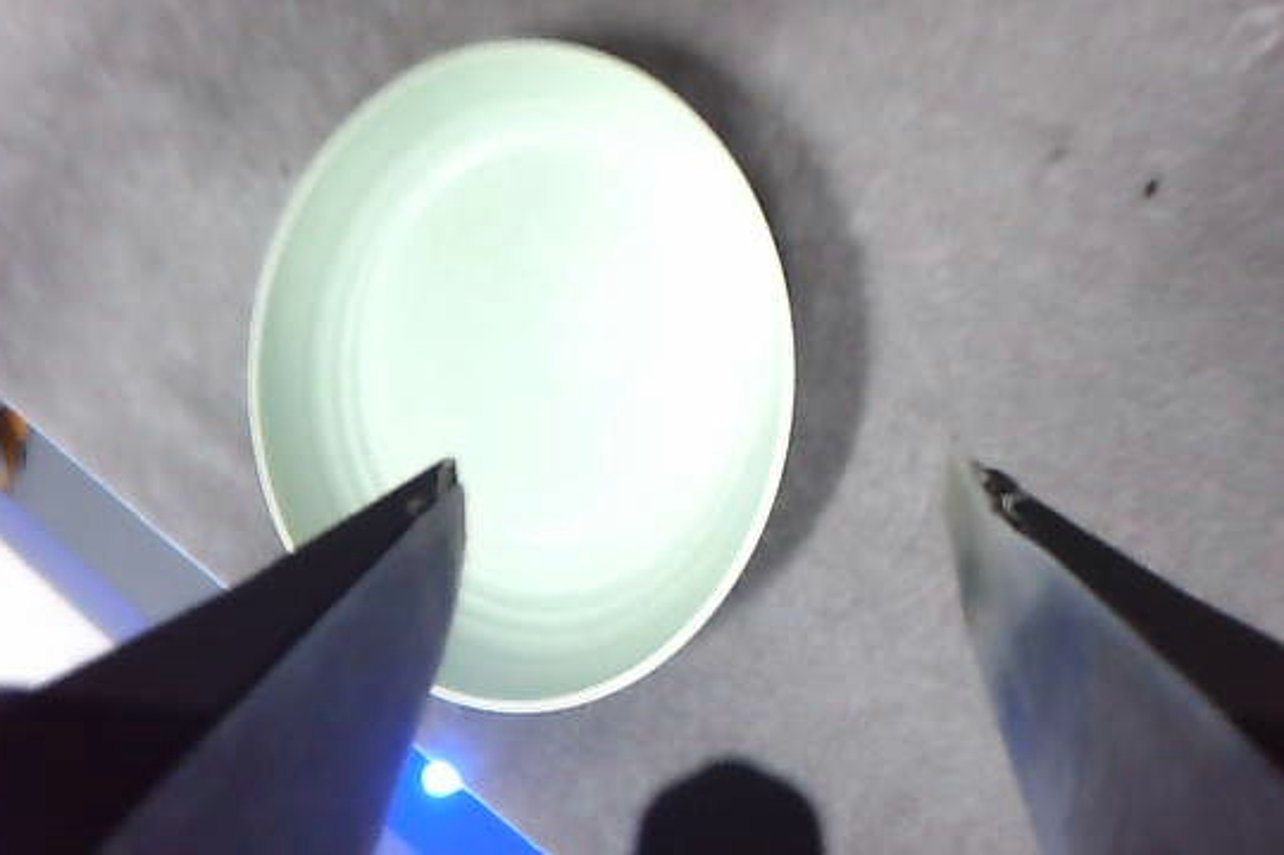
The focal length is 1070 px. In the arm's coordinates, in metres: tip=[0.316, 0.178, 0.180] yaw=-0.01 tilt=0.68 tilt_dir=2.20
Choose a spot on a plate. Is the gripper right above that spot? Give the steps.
Plate: pixel (530, 356)
Spot straight below the gripper: (982, 469)
Error right in the image ~ -0.143 m
Error up in the image ~ 0.034 m
Image right, in the arm's axes = (cos(yaw), sin(yaw)) = (cos(-0.01), sin(-0.01)) = (1.000, -0.010)
Image up, in the arm's axes = (-sin(yaw), cos(yaw)) = (0.010, 1.000)
Move = error right * image right + error up * image up = -0.143 * (1.000, -0.010) + 0.034 * (0.010, 1.000) = (-0.143, 0.035) m
New position = tip + move = (0.316, 0.178) + (-0.143, 0.035) = (0.173, 0.213) m
Distance to move = sqrt((-0.143)**2 + 0.035**2) = 0.147 m
Lined up (within 0.02 m)? 0.147 >= 0.02, so no
